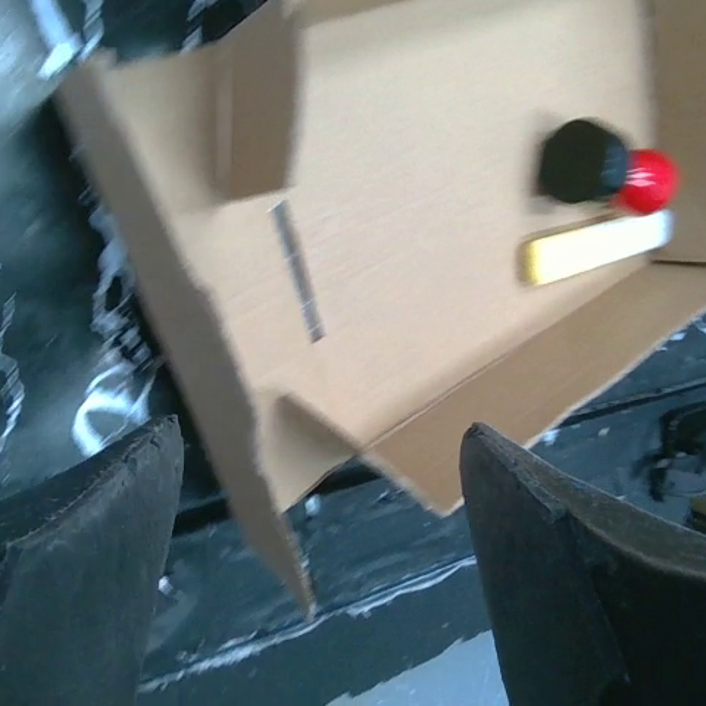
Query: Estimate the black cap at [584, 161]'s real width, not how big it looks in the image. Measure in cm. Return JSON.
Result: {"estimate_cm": 4.0}
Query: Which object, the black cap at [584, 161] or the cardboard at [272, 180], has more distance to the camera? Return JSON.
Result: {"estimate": "black cap"}
